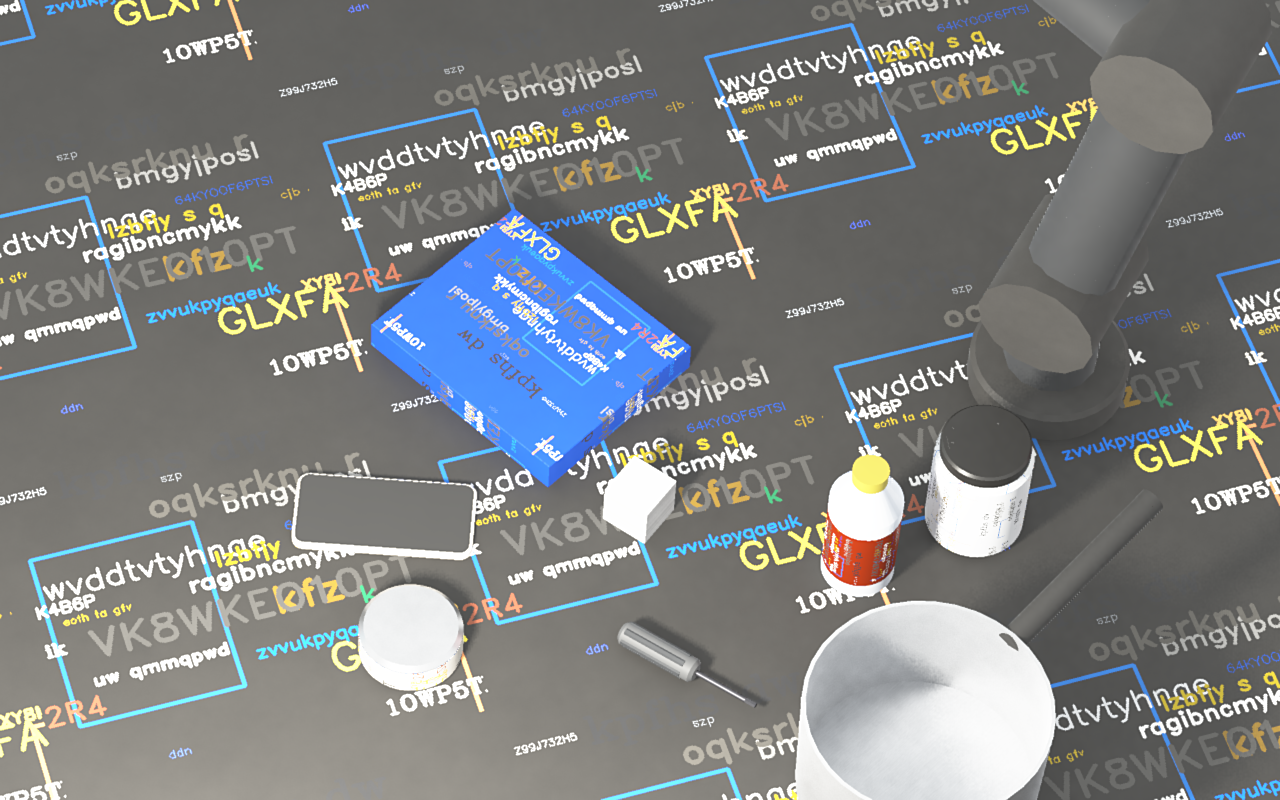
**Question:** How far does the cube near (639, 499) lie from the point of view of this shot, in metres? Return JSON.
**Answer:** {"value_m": 4.22}

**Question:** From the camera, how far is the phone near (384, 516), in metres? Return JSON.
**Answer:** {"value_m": 4.24}

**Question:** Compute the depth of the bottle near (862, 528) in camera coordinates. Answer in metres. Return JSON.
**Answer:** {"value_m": 4.14}

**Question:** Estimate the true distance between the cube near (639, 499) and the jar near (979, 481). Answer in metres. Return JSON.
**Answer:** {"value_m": 0.28}

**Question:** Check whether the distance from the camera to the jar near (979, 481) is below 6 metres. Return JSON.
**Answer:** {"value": true}

